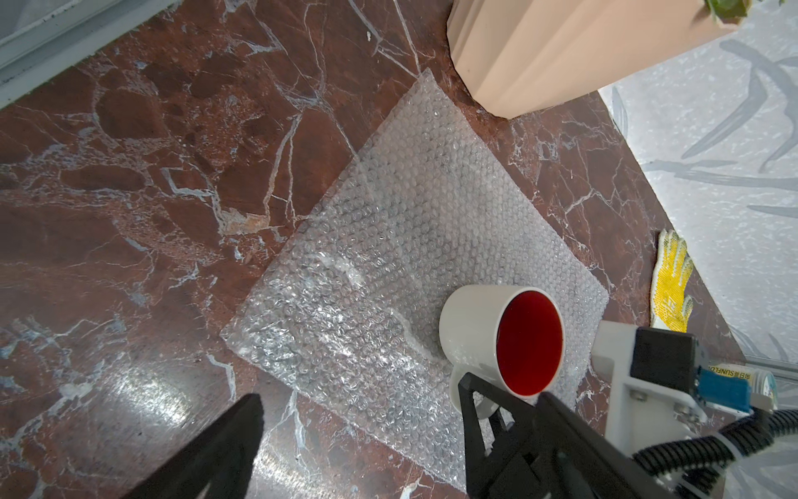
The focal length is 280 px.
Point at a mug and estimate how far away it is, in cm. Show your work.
Location: (470, 328)
Endpoints: (444, 351), (564, 333)
Size in pixels = sqrt((564 - 444)^2 + (351 - 333)^2) = 121 px
Actual size: about 10.8 cm
Depth = focal length * actual size / size in pixels = 280 * 10.8 / 121 = 25.0 cm
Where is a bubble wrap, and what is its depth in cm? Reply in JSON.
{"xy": [410, 207], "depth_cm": 28.3}
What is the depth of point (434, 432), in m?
0.278
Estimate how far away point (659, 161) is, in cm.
50.6
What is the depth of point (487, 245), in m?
0.324
